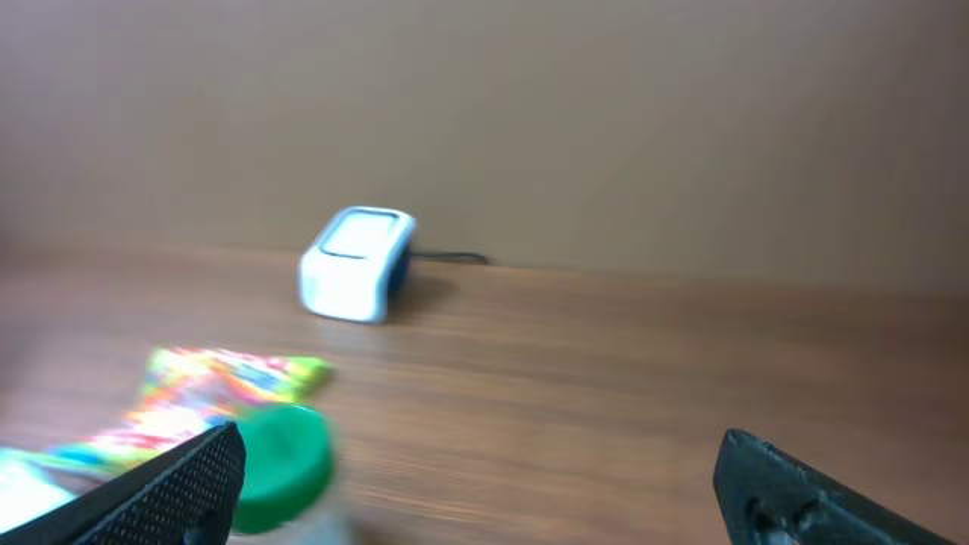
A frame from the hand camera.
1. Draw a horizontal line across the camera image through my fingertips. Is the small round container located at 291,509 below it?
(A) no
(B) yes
B
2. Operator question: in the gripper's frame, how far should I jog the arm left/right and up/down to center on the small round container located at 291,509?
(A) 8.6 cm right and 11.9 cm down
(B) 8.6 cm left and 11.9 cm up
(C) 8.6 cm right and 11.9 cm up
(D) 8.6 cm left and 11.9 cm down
D
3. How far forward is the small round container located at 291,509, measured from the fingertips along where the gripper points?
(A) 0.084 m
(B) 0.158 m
A
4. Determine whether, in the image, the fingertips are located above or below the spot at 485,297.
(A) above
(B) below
B
